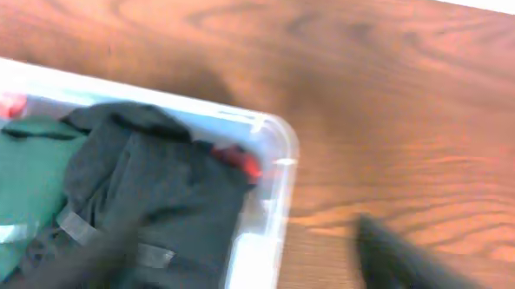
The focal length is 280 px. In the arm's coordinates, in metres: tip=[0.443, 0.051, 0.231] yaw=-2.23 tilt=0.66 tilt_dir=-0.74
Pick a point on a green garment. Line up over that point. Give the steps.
Green garment: pixel (18, 163)
Spot straight below the gripper: (236, 213)
Error right in the picture ~ -0.158 m
Error up in the picture ~ 0.034 m
Picture right, in the arm's axes = (cos(yaw), sin(yaw)) = (cos(-2.23), sin(-2.23)) = (-0.612, -0.790)
Picture up, in the arm's axes = (-sin(yaw), cos(yaw)) = (0.790, -0.612)
Move = error right * picture right + error up * picture up = -0.158 * (-0.612, -0.790) + 0.034 * (0.790, -0.612) = (0.124, 0.104) m
Goal = tip + move = (0.443, 0.051) + (0.124, 0.104) = (0.567, 0.155) m
Distance to move = sqrt(0.124**2 + 0.104**2) = 0.162 m
Lined up before moving (within 0.02 m)? 0.162 >= 0.02, so no
